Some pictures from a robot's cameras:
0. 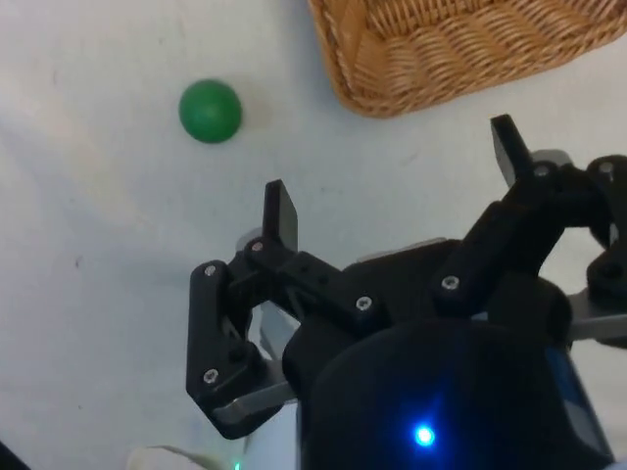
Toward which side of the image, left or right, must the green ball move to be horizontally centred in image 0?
right
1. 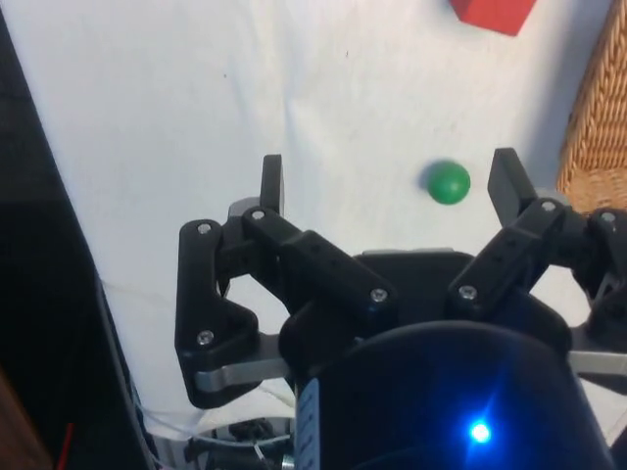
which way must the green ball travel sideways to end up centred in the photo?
left
